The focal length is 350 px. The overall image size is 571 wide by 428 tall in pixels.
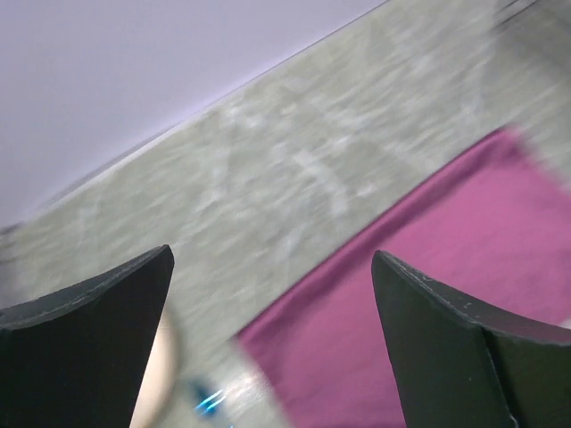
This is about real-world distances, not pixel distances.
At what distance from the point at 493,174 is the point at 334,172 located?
0.230 meters

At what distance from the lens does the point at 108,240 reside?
1.732ft

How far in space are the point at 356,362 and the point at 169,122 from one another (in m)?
0.474

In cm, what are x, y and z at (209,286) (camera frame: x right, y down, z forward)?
(-10.4, 9.7, 48.3)

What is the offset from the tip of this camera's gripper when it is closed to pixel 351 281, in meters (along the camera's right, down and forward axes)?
(0.095, 0.069, 0.316)

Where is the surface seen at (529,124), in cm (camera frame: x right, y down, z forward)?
(37.4, -14.0, 52.7)

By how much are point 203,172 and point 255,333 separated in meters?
0.261

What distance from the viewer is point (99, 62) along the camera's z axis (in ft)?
1.490

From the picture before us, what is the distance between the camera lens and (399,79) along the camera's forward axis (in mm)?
586

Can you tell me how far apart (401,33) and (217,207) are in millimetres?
457

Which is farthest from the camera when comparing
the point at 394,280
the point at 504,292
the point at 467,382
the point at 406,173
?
the point at 406,173

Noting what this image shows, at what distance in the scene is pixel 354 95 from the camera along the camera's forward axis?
583mm

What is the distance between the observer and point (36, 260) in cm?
52.8

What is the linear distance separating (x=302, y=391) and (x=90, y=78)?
1.602ft

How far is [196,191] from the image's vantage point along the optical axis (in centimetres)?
54.4

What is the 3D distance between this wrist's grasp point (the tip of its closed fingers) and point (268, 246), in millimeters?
348

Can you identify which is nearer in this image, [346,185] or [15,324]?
[15,324]

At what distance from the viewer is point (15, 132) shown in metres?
0.461

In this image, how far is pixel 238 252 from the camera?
497 mm

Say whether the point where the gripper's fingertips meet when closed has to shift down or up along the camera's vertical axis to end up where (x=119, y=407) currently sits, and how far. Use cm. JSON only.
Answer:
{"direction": "down", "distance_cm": 4.0}

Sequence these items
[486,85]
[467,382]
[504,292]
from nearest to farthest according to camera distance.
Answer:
[467,382]
[504,292]
[486,85]

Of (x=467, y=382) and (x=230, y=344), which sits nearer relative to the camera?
(x=467, y=382)

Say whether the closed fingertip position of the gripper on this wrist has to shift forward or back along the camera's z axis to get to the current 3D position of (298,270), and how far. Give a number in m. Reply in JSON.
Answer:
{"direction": "forward", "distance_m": 0.329}

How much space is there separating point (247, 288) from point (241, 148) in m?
0.228

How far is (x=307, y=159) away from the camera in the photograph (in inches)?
21.46

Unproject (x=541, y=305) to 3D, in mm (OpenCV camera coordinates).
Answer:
(317, 110, 426)
